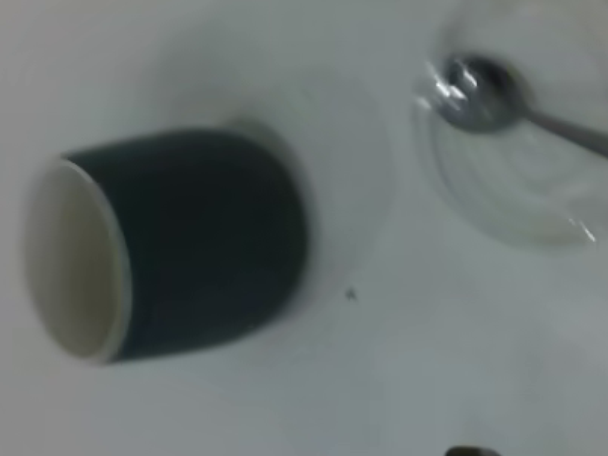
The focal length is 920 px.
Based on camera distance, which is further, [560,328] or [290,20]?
[290,20]

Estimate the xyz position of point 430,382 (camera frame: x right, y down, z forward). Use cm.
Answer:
(4.7, 5.8, 33.8)

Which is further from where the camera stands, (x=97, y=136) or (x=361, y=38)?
(x=97, y=136)

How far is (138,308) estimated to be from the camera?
0.319 m

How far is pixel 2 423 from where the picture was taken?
0.614 metres

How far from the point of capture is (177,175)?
33.6 centimetres

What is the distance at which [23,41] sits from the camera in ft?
1.689

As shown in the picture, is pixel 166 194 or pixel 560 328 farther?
pixel 166 194

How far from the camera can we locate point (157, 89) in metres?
0.432

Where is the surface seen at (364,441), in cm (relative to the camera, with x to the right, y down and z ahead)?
(2.4, 8.7, 36.9)

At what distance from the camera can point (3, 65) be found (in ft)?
1.753

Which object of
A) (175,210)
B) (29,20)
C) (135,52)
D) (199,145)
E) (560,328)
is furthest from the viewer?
(29,20)

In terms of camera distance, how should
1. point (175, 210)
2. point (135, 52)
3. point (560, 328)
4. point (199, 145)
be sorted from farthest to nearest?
point (135, 52) > point (199, 145) > point (175, 210) > point (560, 328)

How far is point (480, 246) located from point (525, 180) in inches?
1.18

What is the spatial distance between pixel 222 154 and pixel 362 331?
88 mm

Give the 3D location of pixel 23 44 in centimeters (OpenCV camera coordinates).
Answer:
(-15.2, -10.0, 51.5)

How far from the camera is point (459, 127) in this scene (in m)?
0.311

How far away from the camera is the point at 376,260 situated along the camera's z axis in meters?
0.349

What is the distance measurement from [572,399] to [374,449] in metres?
0.097

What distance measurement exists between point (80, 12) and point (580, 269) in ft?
0.969

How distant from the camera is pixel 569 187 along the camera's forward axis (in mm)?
285

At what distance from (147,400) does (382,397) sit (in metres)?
0.170

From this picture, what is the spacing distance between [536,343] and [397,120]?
0.093 meters
